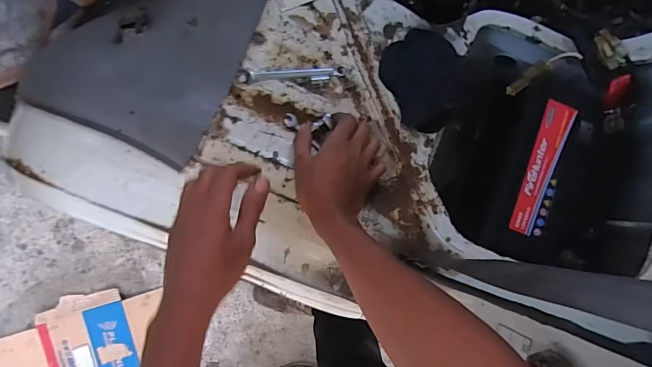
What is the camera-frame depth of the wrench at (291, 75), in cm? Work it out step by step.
Edges: (237, 76), (345, 73)
Physical size across the line of sight ≈ 15.5 cm
Apparent size = sqrt((345 - 237)^2 + (76 - 73)^2) = 108 px
Focal length ≈ 410 px
Depth = focal length * physical size / apparent size = 410 * 15.5 / 108 = 58.8 cm
